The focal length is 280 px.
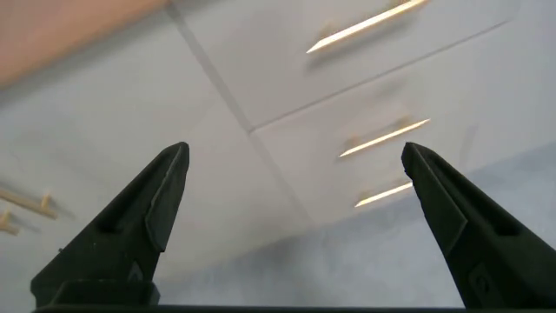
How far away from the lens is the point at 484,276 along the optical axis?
7.6 cm

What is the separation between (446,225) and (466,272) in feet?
0.049

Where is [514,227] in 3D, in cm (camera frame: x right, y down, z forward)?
(6.6, 2.0, 7.7)

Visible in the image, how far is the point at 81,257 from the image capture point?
67 millimetres

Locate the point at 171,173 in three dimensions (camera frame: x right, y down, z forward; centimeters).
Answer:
(-3.8, 0.6, 10.2)

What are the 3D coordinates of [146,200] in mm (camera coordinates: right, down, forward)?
(-40, 14, 87)

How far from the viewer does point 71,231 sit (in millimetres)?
483

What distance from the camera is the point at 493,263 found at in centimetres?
7.2

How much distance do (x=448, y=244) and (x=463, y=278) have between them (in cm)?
1.0

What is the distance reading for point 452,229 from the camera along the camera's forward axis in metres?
0.089

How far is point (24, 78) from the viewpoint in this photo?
0.271 m

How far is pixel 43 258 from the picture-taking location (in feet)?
1.725

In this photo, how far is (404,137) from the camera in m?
0.498

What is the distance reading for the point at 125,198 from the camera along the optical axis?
8.5cm
